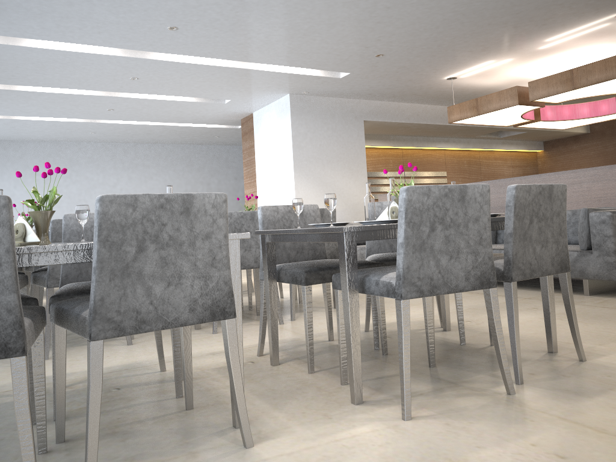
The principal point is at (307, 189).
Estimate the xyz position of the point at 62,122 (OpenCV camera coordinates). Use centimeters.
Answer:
(-392, -107, 851)

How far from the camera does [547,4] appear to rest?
479 centimetres

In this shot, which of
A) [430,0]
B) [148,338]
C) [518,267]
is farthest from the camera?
[430,0]

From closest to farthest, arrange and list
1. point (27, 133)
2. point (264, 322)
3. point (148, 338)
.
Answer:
point (264, 322) < point (148, 338) < point (27, 133)

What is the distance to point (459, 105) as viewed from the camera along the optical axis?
22.9 feet

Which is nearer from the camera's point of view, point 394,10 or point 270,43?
point 394,10

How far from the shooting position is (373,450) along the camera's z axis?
151cm

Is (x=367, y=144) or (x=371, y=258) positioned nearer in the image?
(x=371, y=258)

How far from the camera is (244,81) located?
6742mm

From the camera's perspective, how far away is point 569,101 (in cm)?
921

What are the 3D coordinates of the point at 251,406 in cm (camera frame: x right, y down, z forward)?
(-21, 79, 194)

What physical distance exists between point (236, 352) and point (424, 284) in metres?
0.66

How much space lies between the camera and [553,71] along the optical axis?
7116mm

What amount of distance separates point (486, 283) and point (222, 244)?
971mm

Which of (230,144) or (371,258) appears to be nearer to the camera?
(371,258)

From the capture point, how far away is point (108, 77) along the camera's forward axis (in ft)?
20.4

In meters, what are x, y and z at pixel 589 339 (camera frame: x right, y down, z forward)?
(1.40, 0.75, 2.64)

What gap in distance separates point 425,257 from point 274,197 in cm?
623

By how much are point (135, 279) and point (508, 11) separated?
457cm

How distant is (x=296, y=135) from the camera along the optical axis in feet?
24.6

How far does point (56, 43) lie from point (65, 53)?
0.43 feet

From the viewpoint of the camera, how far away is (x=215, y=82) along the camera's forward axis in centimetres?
672

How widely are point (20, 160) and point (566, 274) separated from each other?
32.6 feet
